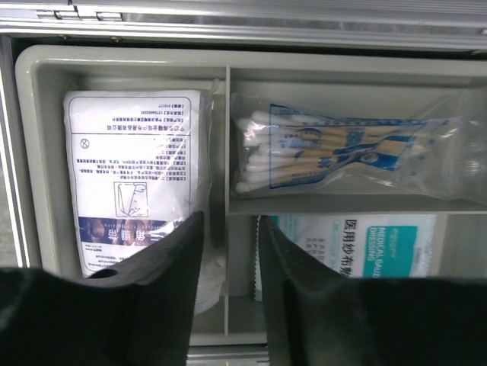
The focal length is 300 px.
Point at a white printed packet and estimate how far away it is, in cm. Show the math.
Location: (138, 152)
Edges: (71, 183), (209, 181)
Apparent span = √((209 − 71)² + (183 − 181)²) = 138 px
Actual span ≈ 6.4 cm
Distance = focal length × actual span / apparent span = 300 × 6.4 / 138 = 13.9 cm
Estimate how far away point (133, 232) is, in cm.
14.3
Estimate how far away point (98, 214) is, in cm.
14.0
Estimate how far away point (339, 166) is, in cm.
15.6
